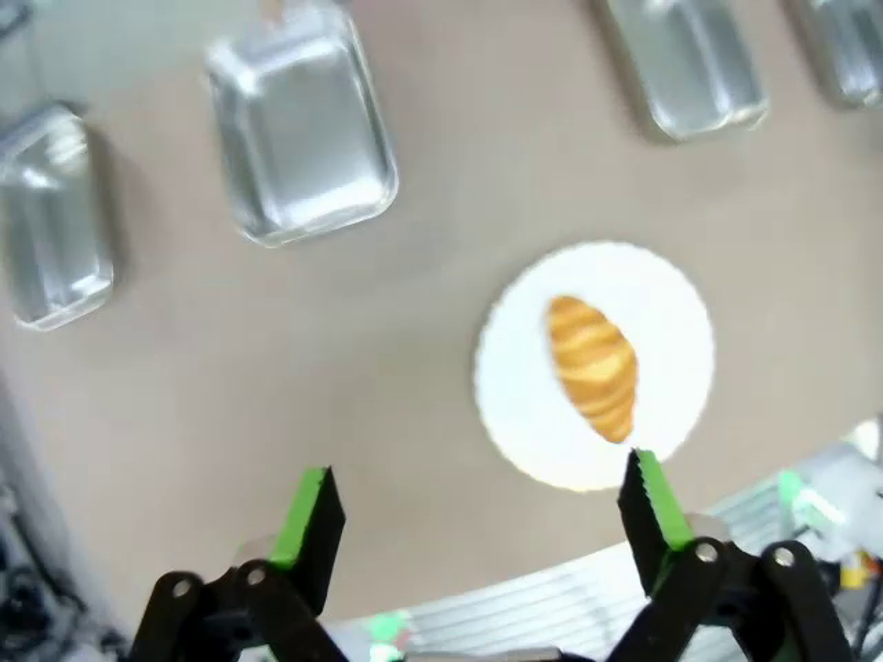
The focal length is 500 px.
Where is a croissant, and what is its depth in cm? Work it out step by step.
Location: (596, 362)
Endpoints: (561, 383), (632, 348)
Size in pixels = sqrt((632 - 561)^2 + (383 - 348)^2) = 79 px
True size ≈ 6.6 cm
Depth = focal length * true size / size in pixels = 500 * 6.6 / 79 = 41.8 cm
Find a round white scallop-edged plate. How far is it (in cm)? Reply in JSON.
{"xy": [531, 421], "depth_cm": 43.2}
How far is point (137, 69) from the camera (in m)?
0.375
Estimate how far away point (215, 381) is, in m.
0.423
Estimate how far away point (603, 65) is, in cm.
39.8
